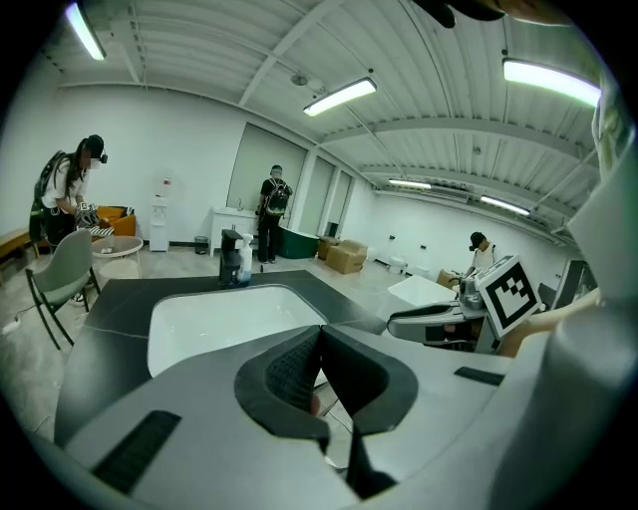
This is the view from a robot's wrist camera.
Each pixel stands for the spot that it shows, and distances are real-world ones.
As the crow flies, point (359, 347) to point (271, 216) is 2.61 m.
From the lens, point (359, 347) is about 0.07 m away.
Point (271, 216) sits 2.45 m from the camera.
In camera coordinates, point (277, 233) has a depth of 2.68 m.
Point (404, 317) is at a depth of 0.19 m.
